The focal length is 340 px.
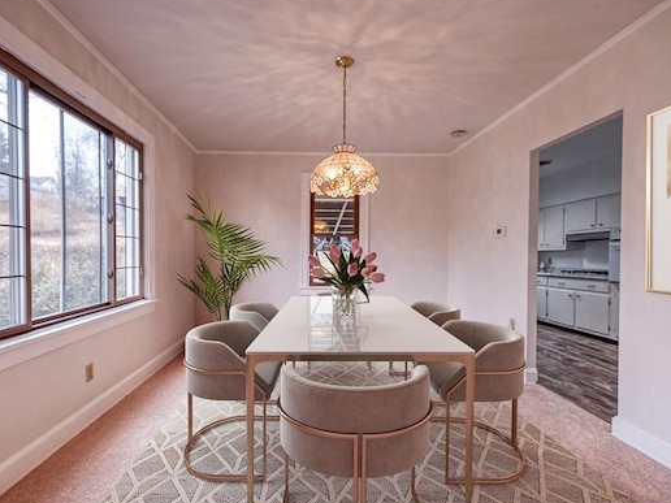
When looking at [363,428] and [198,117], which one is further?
[198,117]

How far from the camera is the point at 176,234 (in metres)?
3.87

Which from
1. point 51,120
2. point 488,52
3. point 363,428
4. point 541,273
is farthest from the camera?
point 541,273

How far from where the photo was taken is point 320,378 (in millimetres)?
3036

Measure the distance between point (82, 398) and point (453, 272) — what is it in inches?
172

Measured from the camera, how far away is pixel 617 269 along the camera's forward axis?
4.99 metres

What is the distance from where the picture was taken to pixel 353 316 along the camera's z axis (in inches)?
89.6

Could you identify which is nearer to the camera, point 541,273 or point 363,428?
point 363,428

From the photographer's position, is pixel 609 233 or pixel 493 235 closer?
pixel 493 235

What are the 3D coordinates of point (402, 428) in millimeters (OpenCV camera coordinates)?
(241, 652, 1275)

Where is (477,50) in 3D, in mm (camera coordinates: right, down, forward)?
(964, -1377, 2464)

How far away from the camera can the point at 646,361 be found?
222cm

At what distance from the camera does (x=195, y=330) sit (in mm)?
1964

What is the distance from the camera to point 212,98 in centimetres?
308

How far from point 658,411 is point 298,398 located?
2.22 m

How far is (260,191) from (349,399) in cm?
395

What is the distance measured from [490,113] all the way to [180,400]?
3.94 meters

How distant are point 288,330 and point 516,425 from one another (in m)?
1.66

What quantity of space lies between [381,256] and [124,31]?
378 centimetres

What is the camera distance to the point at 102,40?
7.21 ft

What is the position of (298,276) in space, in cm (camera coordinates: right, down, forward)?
(-54, 36, 483)

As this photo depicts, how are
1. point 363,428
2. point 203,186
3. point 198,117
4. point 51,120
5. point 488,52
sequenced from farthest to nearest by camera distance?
point 203,186 > point 198,117 > point 488,52 > point 51,120 > point 363,428

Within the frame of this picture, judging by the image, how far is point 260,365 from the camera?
211 centimetres
